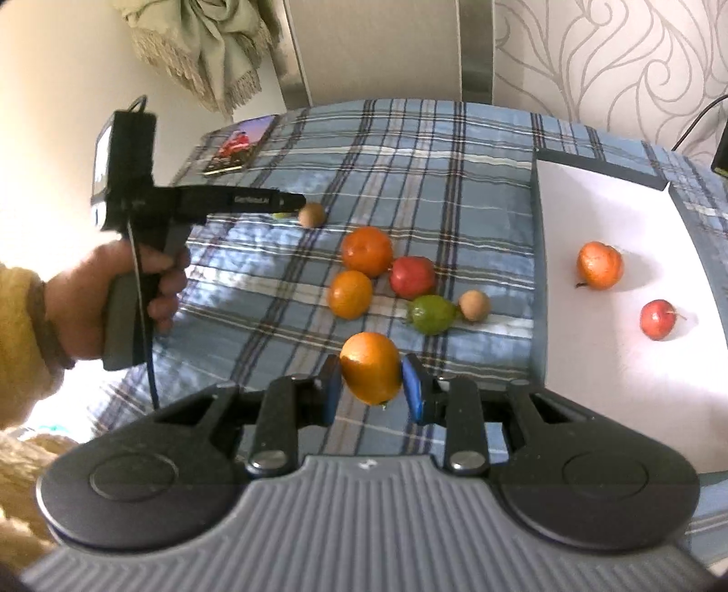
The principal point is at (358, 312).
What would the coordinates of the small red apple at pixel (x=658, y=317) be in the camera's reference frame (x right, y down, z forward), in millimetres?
(202, 27, 171)

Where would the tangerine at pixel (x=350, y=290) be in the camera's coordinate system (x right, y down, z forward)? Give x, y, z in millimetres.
(-13, 8, 233)

